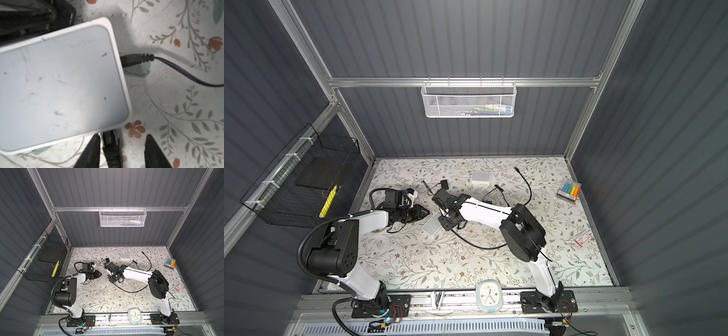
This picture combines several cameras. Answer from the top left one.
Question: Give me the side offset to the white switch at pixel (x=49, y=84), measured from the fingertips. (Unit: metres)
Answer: Left by 0.049 m.

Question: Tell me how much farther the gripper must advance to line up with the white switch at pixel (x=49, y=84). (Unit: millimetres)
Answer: Roughly 11 mm.

